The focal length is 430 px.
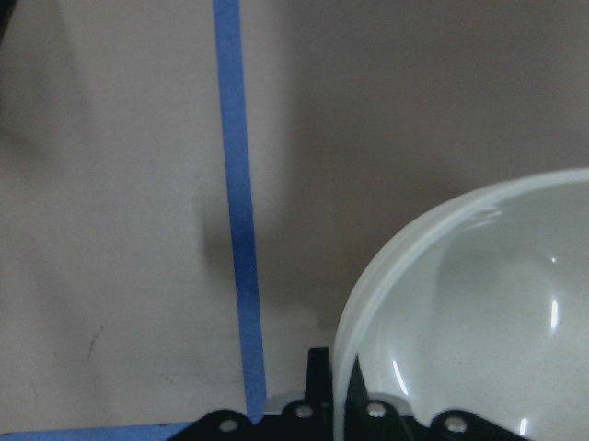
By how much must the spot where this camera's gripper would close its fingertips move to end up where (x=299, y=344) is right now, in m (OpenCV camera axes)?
(-0.011, -0.001, 0.038)

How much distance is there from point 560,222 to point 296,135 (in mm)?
113

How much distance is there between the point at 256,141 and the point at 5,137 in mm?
100

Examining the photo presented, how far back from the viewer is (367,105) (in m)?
0.175

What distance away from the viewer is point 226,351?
7.76 inches

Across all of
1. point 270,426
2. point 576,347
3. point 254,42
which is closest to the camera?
point 270,426

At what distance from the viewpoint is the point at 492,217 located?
0.180 m

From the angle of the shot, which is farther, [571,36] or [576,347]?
[576,347]

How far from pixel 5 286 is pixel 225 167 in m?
0.109

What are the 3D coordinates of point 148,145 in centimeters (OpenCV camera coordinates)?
(-6.1, -3.1, 17.4)

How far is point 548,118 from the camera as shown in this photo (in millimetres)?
181

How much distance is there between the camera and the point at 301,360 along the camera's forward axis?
0.200 metres

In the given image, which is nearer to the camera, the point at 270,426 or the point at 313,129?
the point at 270,426

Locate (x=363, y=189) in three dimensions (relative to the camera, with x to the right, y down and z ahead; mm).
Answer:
(29, -14, 183)

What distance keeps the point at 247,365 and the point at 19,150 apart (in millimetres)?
134

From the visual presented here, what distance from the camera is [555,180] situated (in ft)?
0.498

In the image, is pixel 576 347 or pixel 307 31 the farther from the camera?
pixel 576 347

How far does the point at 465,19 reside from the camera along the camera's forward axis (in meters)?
0.170

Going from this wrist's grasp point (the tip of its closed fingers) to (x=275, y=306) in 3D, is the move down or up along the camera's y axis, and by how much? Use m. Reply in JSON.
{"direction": "up", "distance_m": 0.019}

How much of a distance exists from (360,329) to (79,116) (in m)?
0.136

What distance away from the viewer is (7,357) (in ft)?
0.629

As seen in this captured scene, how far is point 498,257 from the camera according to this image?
0.627 ft

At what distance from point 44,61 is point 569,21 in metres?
0.209

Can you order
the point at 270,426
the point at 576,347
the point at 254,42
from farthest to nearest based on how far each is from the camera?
the point at 576,347 > the point at 254,42 > the point at 270,426

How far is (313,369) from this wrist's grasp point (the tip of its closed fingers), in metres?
0.024

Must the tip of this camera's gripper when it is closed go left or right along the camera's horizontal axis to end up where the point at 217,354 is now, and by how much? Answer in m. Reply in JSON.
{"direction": "left", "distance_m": 0.049}

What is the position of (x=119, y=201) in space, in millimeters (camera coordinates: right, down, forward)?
(-74, -9, 179)
